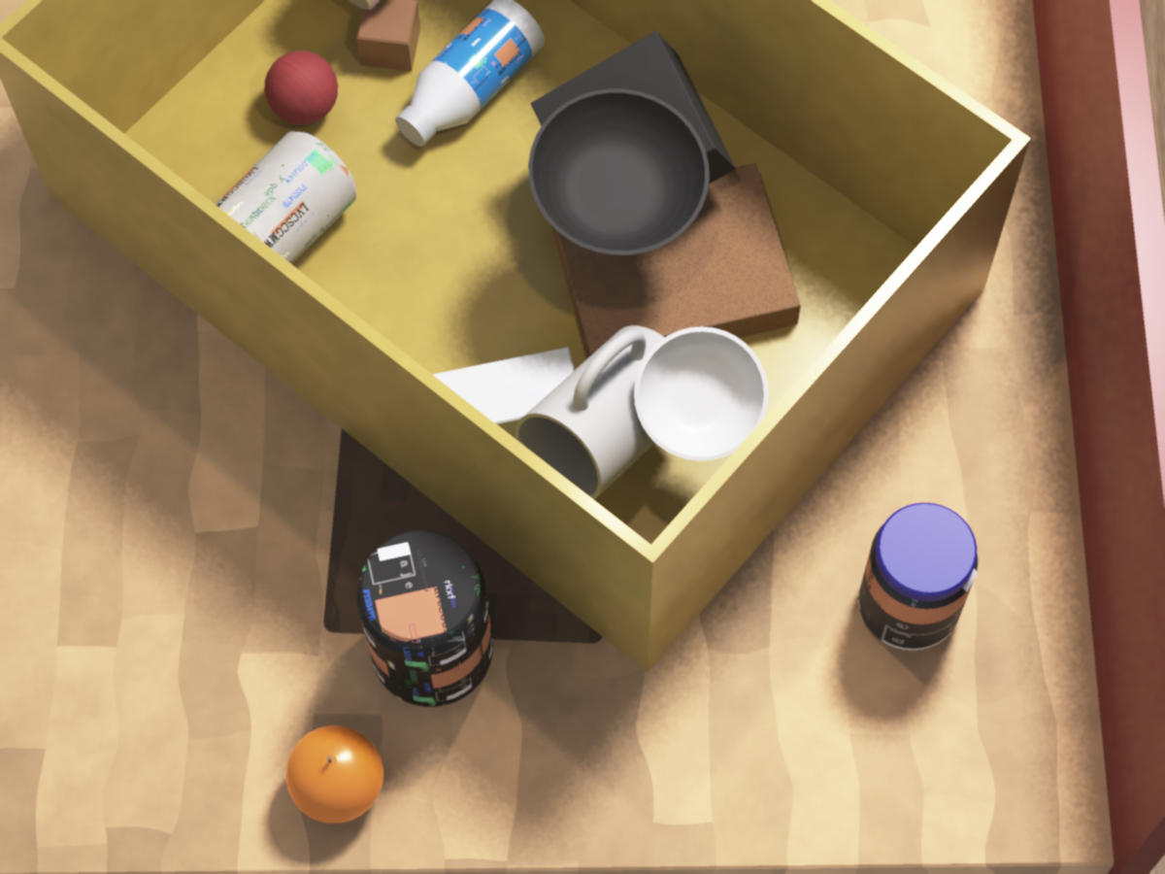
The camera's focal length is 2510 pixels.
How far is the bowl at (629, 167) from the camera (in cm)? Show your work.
True span: about 12.6 cm
Edge pixels: (535, 199), (702, 143)
Span in pixels = sqrt((702 - 535)^2 + (199 - 143)^2) = 176 px
Distance from the camera = focal length * true span / span in pixels = 2510 * 12.6 / 176 = 179.7 cm
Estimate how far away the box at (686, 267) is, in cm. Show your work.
True span: about 16.3 cm
Edge pixels: (571, 299), (779, 242)
Span in pixels = sqrt((779 - 571)^2 + (299 - 242)^2) = 216 px
Distance from the camera = focal length * true span / span in pixels = 2510 * 16.3 / 216 = 189.4 cm
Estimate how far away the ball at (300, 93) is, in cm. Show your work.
True span: about 5.6 cm
Edge pixels: (300, 50), (300, 124)
Span in pixels = 124 - 50 = 74 px
Distance from the camera = focal length * true span / span in pixels = 2510 * 5.6 / 74 = 189.9 cm
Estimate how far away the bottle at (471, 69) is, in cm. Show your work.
True span: about 13.6 cm
Edge pixels: (405, 136), (528, 12)
Span in pixels = sqrt((528 - 405)^2 + (136 - 12)^2) = 175 px
Distance from the camera = focal length * true span / span in pixels = 2510 * 13.6 / 175 = 195.1 cm
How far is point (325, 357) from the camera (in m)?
1.74
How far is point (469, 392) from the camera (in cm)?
181.9
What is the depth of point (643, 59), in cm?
182.0
